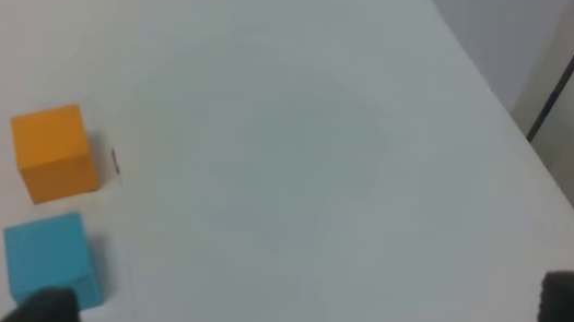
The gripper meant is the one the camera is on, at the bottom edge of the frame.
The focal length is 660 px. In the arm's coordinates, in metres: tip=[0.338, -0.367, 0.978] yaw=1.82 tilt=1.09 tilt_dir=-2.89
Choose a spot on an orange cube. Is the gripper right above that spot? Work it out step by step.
Orange cube: at (51, 144)
Spot straight below the gripper: below the image
Gap right in the image ≈ -0.136 m
Gap up in the image ≈ 0.200 m
Image right, in the arm's axes = (cos(yaw), sin(yaw)) = (cos(1.82), sin(1.82)) = (-0.247, 0.969)
Image up, in the arm's axes = (-sin(yaw), cos(yaw)) = (-0.969, -0.247)
Move = gap right × image right + gap up × image up = -0.136 × (-0.247, 0.969) + 0.200 × (-0.969, -0.247) = (-0.160, -0.181) m
Target = tip + move = (0.338, -0.367) + (-0.160, -0.181) = (0.178, -0.548) m
Distance to move = √((-0.160)² + (-0.181)²) = 0.242 m
Lined up (within 0.02 m)? 0.242 ≥ 0.02, so no
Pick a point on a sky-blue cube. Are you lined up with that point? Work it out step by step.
Sky-blue cube: at (49, 255)
Spot straight below the gripper: below the image
Gap right in the image ≈ -0.124 m
Gap up in the image ≈ 0.126 m
Image right, in the arm's axes = (cos(yaw), sin(yaw)) = (cos(1.82), sin(1.82)) = (-0.247, 0.969)
Image up, in the arm's axes = (-sin(yaw), cos(yaw)) = (-0.969, -0.247)
Move = gap right × image right + gap up × image up = -0.124 × (-0.247, 0.969) + 0.126 × (-0.969, -0.247) = (-0.091, -0.151) m
Target = tip + move = (0.338, -0.367) + (-0.091, -0.151) = (0.247, -0.518) m
Distance to move = √((-0.091)² + (-0.151)²) = 0.176 m
Lined up (within 0.02 m)? 0.176 ≥ 0.02, so no
